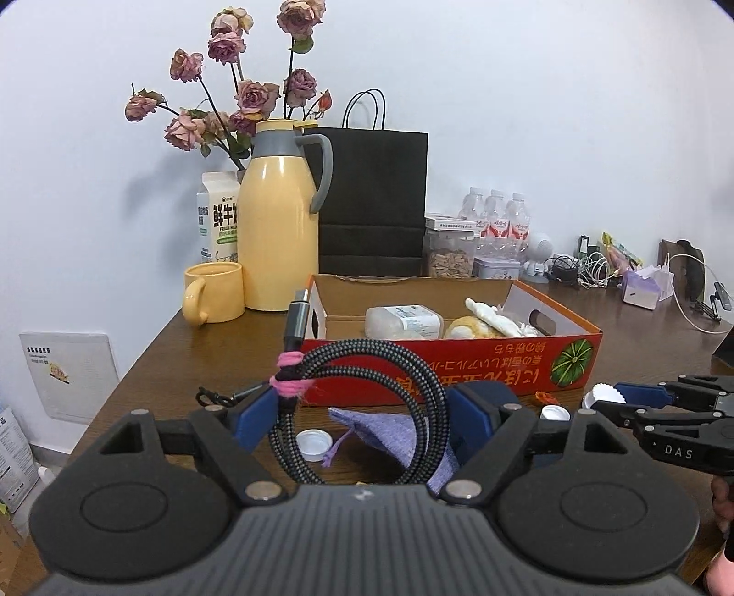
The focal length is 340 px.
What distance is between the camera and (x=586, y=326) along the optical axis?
341 mm

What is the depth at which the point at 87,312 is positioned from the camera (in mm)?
727

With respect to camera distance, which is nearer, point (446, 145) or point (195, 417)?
point (195, 417)

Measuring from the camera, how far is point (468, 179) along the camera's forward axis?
2.604 ft

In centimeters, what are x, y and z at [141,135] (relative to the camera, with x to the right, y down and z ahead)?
(-53.9, -41.4, 62.3)

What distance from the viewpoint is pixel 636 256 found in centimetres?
94.4

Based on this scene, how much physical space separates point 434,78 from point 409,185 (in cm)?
32.8

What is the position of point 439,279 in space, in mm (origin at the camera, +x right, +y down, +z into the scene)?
(115, -41, 518)

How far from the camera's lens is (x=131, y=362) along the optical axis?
2.606 ft

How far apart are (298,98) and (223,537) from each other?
632mm

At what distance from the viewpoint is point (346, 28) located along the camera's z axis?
2.043 feet

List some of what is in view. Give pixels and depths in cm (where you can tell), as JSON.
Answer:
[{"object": "yellow thermos", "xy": [278, 229], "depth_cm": 51.1}, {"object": "white cap", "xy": [314, 444], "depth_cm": 25.4}, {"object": "black paper bag", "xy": [372, 201], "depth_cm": 66.8}, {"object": "red cardboard box", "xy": [459, 362], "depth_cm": 30.4}, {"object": "plastic container", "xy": [404, 321], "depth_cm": 41.4}, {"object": "coiled braided cable", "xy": [367, 376]}]

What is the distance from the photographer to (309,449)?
0.248 m

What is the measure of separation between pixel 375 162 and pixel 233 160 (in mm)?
281

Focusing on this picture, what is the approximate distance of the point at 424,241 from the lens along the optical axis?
731 millimetres

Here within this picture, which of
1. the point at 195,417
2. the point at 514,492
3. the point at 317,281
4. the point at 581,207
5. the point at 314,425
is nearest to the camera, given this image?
the point at 514,492

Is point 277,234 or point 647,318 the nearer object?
point 277,234

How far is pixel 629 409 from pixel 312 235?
49.4cm
